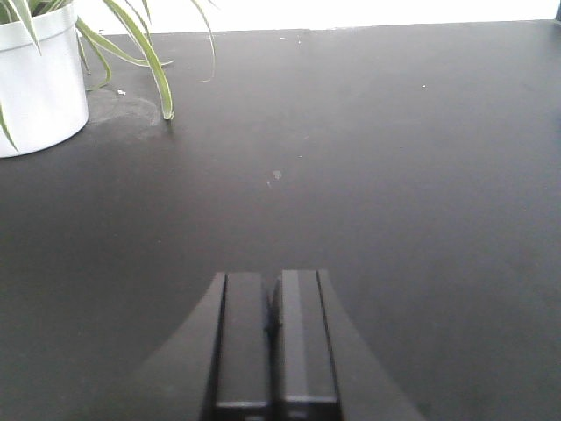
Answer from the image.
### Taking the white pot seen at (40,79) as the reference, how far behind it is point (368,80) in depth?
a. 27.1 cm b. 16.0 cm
b

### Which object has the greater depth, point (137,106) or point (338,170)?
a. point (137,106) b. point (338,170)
a

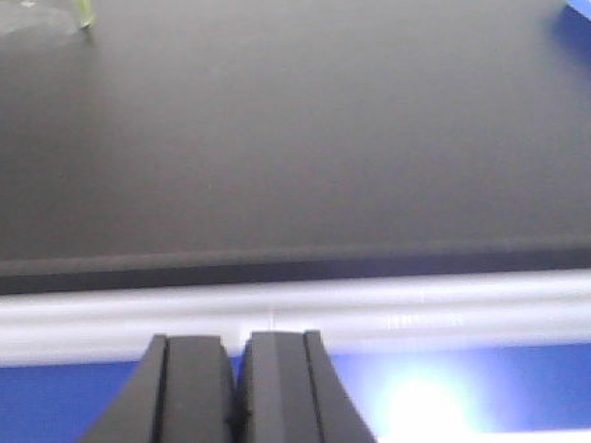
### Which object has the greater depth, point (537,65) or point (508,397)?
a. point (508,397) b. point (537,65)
b

